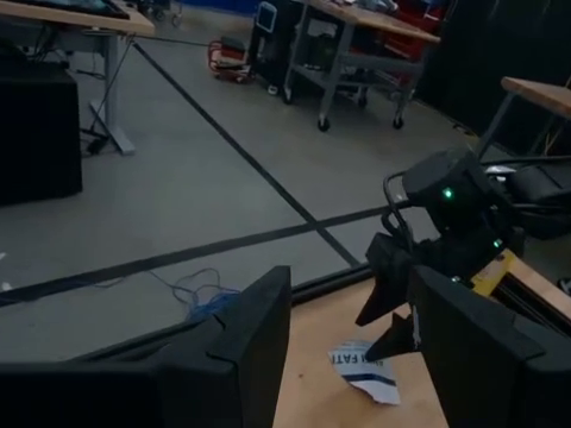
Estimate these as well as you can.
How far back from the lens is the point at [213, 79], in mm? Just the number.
3918
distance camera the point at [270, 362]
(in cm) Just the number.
8.1
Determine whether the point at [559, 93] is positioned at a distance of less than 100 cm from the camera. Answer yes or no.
no
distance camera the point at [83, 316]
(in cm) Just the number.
142.8
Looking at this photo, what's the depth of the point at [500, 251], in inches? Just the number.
15.0
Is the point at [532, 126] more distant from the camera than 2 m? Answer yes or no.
yes
